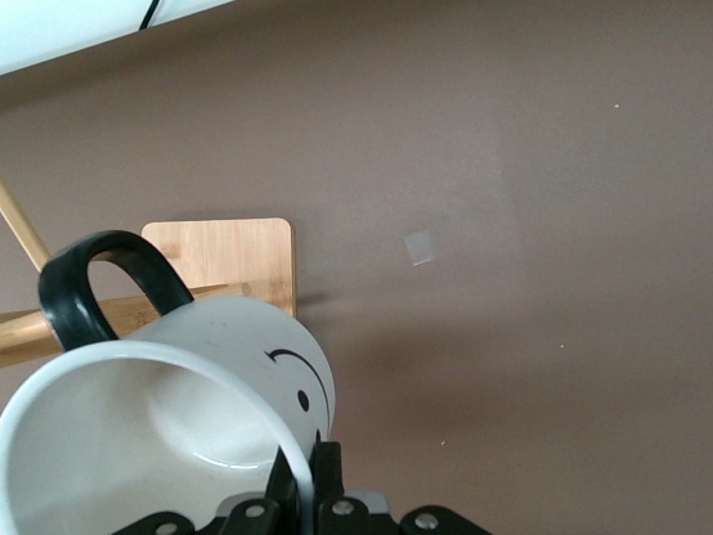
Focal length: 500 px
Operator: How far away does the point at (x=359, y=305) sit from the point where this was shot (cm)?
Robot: 49.0
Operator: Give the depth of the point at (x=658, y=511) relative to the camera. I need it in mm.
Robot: 456
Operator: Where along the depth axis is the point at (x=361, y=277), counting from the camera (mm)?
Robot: 489
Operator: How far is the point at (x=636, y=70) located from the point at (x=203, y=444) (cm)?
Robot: 47.2
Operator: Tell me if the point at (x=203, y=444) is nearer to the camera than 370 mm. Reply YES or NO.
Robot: YES.
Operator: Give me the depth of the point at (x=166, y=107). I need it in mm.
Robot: 512
